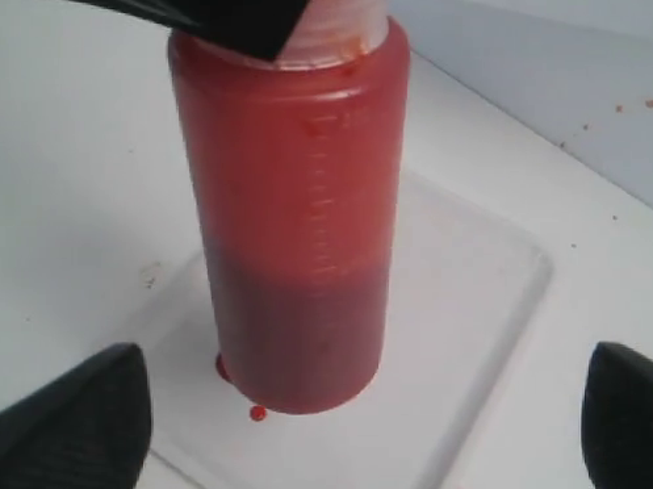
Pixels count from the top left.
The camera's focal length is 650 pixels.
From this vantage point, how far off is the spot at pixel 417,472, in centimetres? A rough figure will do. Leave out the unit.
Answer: 34
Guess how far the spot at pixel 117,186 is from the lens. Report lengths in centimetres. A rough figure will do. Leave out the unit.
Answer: 46
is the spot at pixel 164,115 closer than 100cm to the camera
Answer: yes
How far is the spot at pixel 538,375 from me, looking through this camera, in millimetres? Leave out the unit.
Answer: 389
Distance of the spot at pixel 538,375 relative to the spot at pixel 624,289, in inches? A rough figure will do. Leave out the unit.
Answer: 4
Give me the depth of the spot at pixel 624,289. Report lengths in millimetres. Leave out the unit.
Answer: 443
